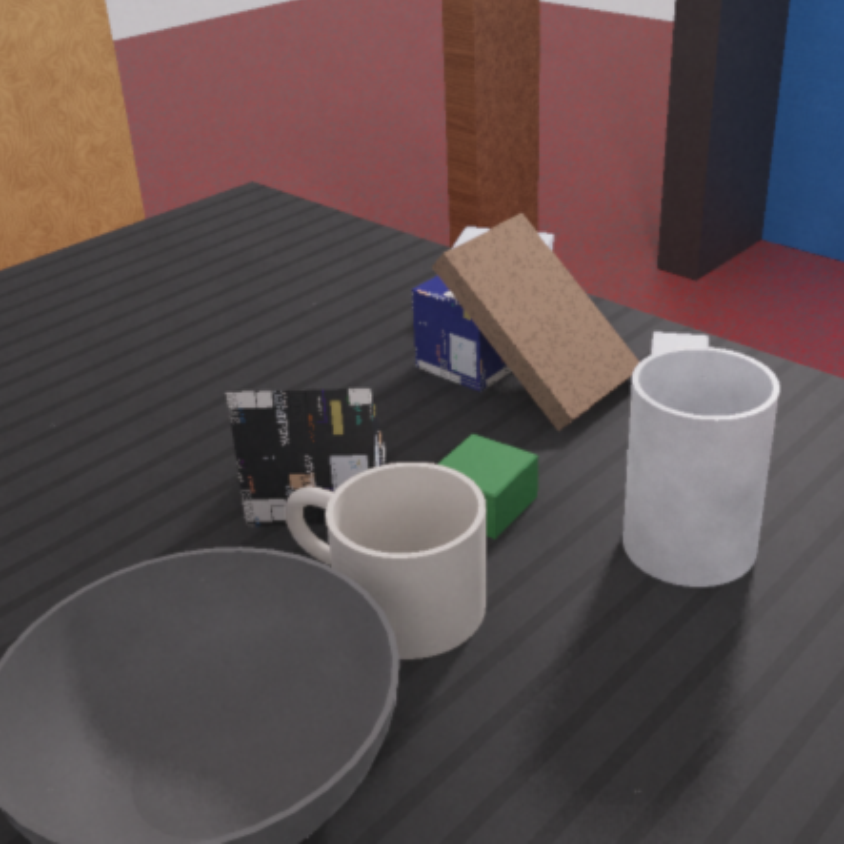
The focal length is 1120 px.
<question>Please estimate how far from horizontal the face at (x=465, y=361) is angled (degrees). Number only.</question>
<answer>90</answer>
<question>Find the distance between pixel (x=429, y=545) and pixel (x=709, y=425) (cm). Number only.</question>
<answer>17.9</answer>
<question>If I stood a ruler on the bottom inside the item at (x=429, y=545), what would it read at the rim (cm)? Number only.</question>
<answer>6.1</answer>
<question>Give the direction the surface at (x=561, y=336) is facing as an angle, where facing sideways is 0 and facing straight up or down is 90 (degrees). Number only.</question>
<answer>50</answer>
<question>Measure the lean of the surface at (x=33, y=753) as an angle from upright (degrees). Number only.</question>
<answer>34</answer>
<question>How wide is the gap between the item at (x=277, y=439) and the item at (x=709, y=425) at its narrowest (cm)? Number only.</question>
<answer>14.9</answer>
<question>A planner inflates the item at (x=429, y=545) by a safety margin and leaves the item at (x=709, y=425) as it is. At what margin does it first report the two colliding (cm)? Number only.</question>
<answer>9.0</answer>
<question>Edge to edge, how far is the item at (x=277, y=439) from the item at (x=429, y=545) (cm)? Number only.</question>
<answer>3.6</answer>
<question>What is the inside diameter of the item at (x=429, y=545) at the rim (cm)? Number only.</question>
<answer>7.7</answer>
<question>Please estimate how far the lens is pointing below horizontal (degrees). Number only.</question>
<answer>32</answer>
